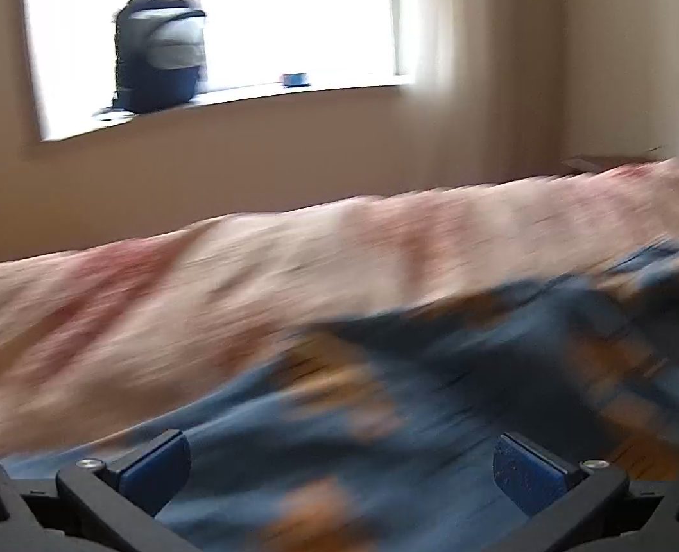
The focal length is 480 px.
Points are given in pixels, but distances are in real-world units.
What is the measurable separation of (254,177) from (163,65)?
52.7cm

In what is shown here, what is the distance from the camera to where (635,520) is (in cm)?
7.2

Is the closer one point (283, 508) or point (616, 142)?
point (283, 508)

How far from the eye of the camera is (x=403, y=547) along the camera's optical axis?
6.98 inches

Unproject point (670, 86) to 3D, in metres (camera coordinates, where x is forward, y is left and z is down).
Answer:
(1.154, -1.037, -0.625)

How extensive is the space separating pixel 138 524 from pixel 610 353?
28.7 centimetres

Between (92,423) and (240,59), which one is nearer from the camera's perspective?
(92,423)

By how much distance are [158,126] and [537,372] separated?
1518 mm

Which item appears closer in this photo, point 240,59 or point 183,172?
point 183,172

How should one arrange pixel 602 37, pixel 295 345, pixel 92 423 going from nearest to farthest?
pixel 92 423 < pixel 295 345 < pixel 602 37

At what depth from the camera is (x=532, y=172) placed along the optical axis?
1.711m

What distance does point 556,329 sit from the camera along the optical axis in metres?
0.278

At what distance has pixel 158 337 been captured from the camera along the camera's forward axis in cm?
29.6

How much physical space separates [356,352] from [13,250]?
1.651m

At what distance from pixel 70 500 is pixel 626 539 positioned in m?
0.099

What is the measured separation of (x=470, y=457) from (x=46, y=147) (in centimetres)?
163.9

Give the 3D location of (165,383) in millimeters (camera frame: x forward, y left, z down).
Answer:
(268, 105, 63)

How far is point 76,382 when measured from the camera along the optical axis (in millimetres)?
255

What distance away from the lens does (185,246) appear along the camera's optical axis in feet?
1.301

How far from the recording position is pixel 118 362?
0.272 m

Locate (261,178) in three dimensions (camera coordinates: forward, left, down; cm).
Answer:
(163.8, 27.2, -34.5)

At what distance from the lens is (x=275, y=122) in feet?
5.184

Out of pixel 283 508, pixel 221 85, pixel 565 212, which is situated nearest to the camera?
pixel 283 508
